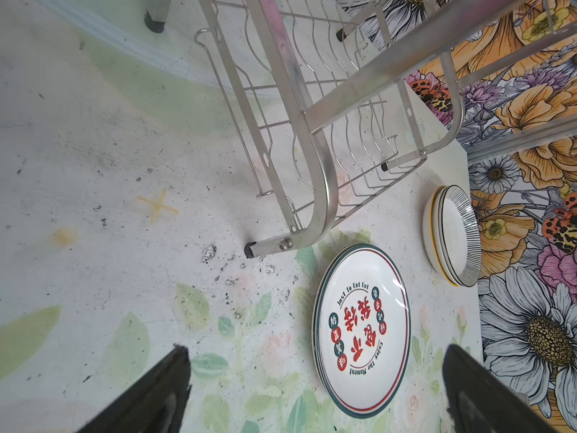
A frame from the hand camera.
In which lateral direction, left or right, does the plate at pixel (x=362, y=323) sit relative to the gripper?

right

What is the projected distance from the fingertips to the plate at pixel (x=362, y=323) along the approach direction? No need to be exact.

approx. 8 in

